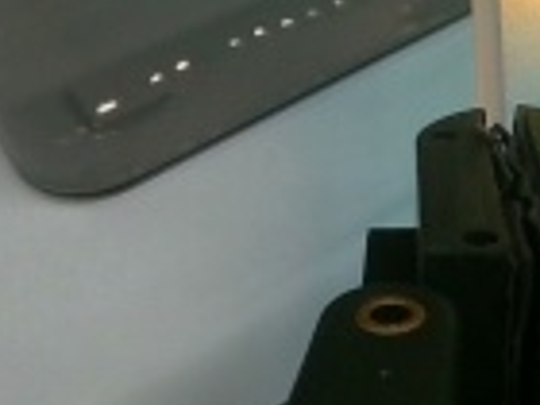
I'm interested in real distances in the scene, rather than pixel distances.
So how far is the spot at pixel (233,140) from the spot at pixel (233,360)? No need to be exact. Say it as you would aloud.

six centimetres

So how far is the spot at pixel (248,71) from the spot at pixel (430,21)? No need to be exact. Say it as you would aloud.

six centimetres

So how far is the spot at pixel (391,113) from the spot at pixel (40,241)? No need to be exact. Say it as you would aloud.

nine centimetres

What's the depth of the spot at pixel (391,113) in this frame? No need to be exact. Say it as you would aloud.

twenty-two centimetres

